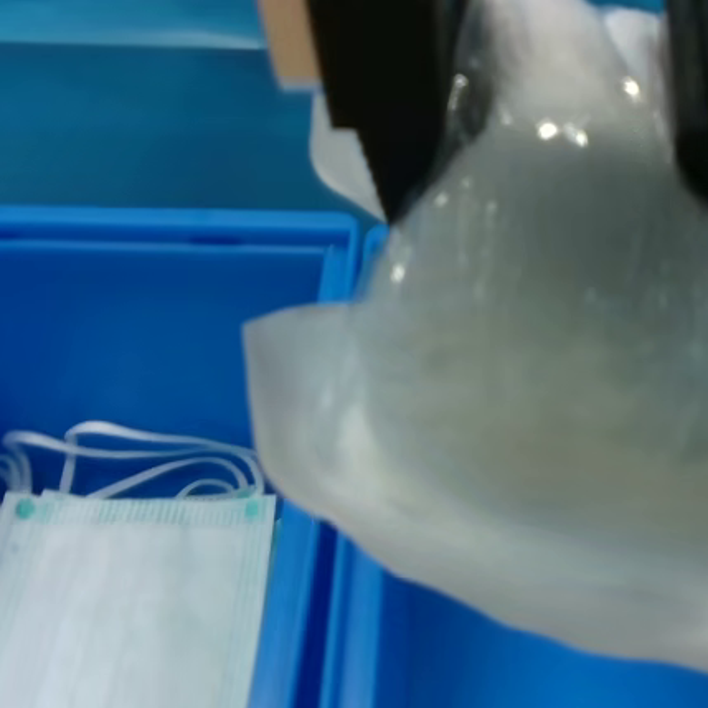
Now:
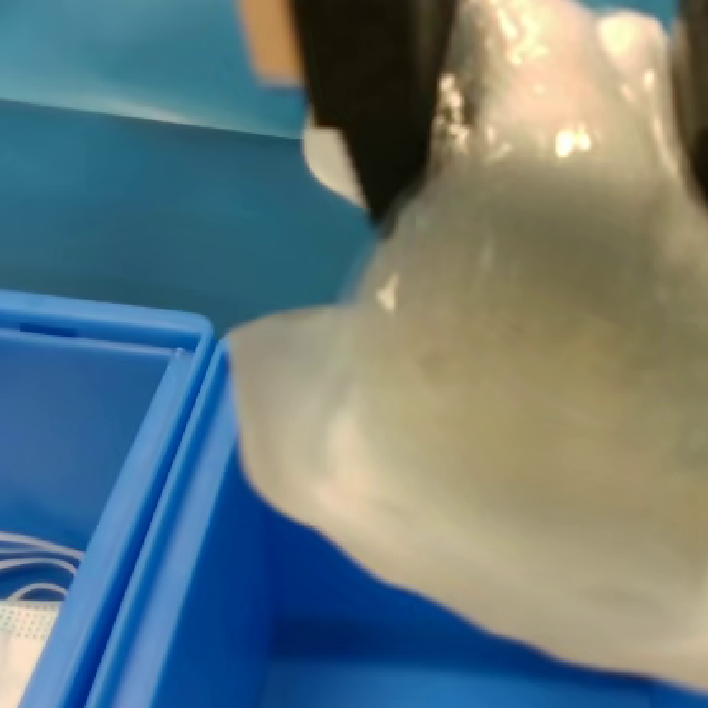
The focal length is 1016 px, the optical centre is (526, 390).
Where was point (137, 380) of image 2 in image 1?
[297, 277]
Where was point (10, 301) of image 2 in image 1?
[178, 218]
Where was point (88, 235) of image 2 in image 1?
[170, 168]
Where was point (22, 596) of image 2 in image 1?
[189, 492]
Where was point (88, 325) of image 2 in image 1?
[250, 232]
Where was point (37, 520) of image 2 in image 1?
[199, 422]
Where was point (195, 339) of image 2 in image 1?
[345, 235]
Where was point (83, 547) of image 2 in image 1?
[239, 442]
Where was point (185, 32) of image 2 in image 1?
out of view
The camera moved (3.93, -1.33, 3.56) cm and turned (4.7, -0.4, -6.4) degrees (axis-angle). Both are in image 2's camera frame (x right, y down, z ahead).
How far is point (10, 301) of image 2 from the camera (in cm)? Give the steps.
Match in image 1: (178, 218)
Lens distortion: too large to triangulate
Estimated depth ≈ 26.6 cm
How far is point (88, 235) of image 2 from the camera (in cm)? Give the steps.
Match in image 1: (170, 168)
Lens distortion: small
Corrected for the turn = (170, 168) rotated by (-4.7, 0.4, 6.4) degrees = (205, 217)
Disparity in x = 205 - 88 = 117 px
Pixels from centre = 205 - 526 = -321 px
Depth = (focal length · move right - pixels from centre · move ahead) / disparity = (1016 · 3.93 - (-321) · 3.56) / 117 = (3992.88 - (-1142.76)) / 117 = 5135.64 / 117 = 43.9 cm
